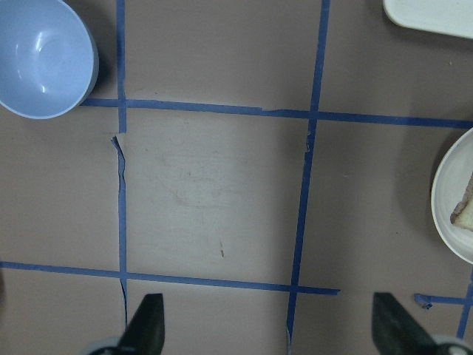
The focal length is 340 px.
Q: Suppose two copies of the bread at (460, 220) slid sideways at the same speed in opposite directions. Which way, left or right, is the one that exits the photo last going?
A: Left.
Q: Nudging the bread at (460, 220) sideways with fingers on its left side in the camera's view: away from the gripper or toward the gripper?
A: Away from the gripper.
